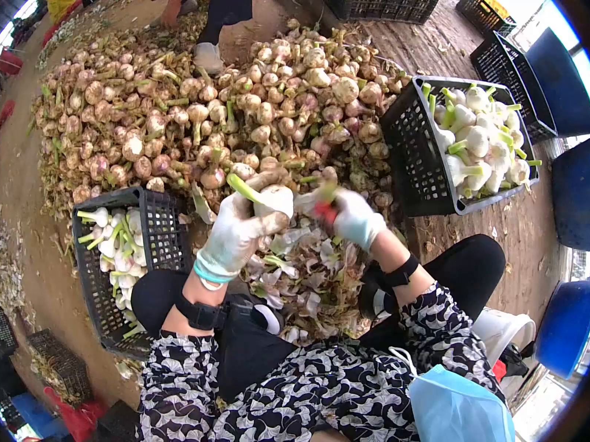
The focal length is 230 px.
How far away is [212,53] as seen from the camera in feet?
1.849

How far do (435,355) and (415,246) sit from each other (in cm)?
42.4

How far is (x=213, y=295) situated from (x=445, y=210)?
1.465 ft

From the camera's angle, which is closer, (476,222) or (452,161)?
(452,161)

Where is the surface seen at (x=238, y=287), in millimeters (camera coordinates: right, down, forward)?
(-151, 183, 587)

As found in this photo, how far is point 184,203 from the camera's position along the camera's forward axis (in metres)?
0.615

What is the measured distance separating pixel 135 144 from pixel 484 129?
79.1 centimetres

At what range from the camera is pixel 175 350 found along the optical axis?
0.745ft

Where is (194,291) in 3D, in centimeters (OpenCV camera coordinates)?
(-12.2, 8.8, 24.9)

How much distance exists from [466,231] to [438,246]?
0.127m

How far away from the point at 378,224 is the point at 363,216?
28mm

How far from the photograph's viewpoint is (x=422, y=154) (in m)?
0.435

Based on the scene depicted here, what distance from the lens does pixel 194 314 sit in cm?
24.7

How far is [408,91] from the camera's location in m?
0.388

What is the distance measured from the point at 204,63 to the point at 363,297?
0.852 m

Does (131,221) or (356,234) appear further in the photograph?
(131,221)

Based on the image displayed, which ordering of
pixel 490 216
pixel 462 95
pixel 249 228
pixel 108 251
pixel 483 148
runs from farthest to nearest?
1. pixel 490 216
2. pixel 108 251
3. pixel 462 95
4. pixel 483 148
5. pixel 249 228

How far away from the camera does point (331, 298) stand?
0.597 meters

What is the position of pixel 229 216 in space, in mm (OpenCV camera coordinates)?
(-76, -6, 256)

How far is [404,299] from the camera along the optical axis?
0.982 feet

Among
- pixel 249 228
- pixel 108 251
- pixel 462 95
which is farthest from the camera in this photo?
pixel 108 251

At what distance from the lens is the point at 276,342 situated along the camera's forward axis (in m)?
0.402
